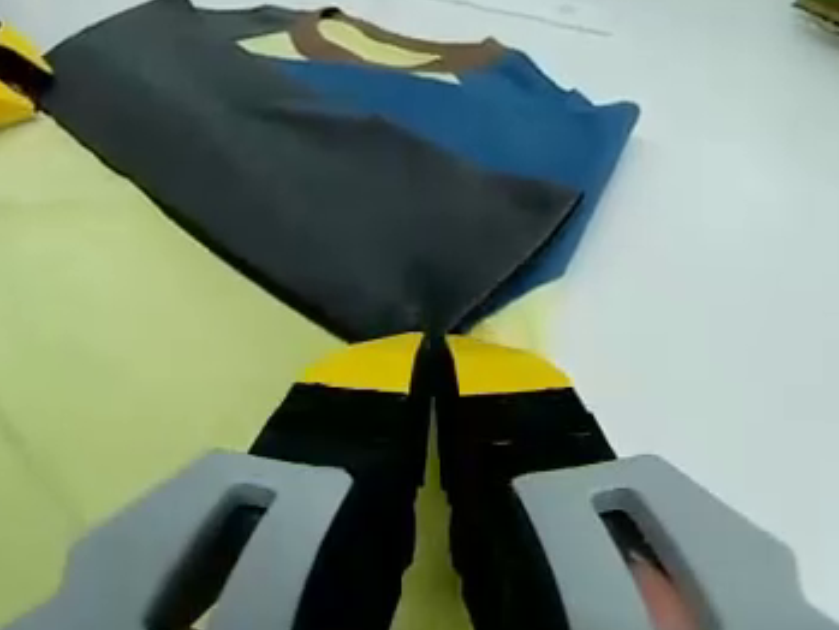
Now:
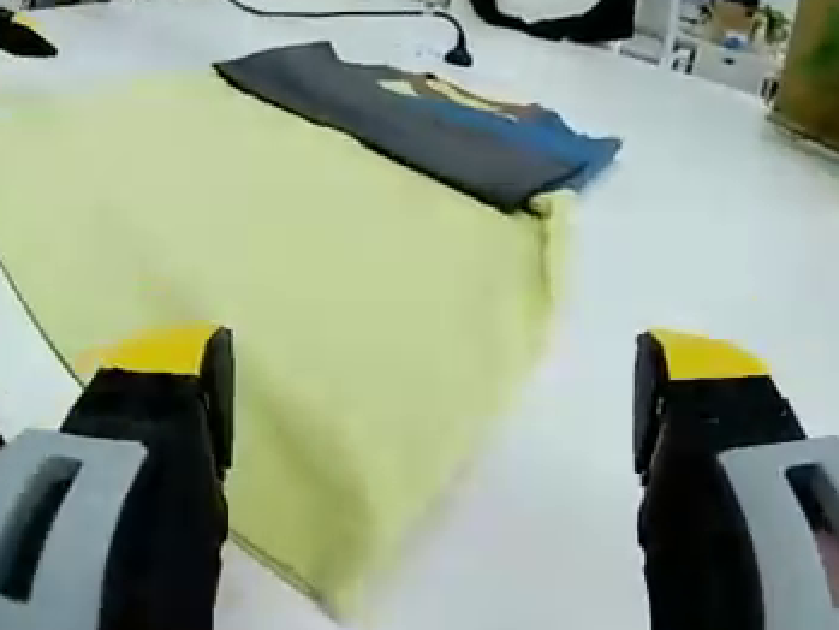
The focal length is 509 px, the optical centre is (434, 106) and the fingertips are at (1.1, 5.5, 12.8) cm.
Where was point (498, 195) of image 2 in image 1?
[390, 326]
